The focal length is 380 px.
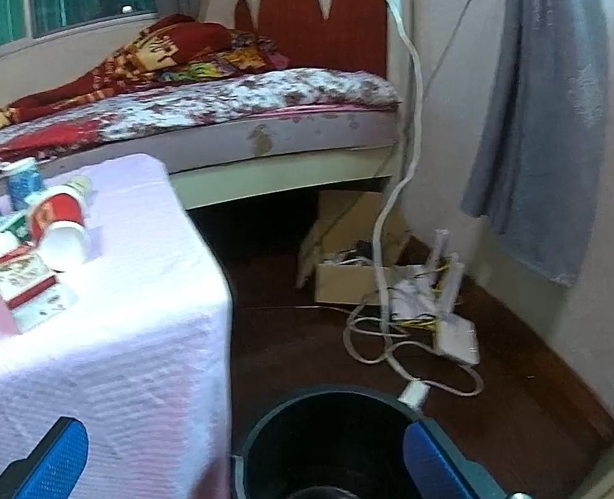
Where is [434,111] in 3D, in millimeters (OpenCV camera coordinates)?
(368, -396, 978)

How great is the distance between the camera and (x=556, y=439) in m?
0.627

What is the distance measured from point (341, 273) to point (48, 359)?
2.541ft

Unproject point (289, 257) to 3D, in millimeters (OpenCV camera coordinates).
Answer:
(-54, 26, 1183)

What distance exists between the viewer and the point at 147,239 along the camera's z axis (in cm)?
37.1

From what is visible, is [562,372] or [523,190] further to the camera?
[562,372]

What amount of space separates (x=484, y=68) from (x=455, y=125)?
0.624 feet

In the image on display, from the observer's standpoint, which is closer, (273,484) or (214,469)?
(214,469)

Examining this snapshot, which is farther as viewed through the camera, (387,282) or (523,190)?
(387,282)

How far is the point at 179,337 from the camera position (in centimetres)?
28.4

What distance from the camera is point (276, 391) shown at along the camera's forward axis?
73.9cm

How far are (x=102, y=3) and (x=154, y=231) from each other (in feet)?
7.237

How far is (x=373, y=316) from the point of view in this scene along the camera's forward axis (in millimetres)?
951

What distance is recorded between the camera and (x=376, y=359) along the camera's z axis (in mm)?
826

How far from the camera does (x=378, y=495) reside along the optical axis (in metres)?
0.475

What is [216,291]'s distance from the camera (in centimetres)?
29.8

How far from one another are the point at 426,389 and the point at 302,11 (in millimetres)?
1392

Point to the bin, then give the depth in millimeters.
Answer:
(327,479), 514 millimeters
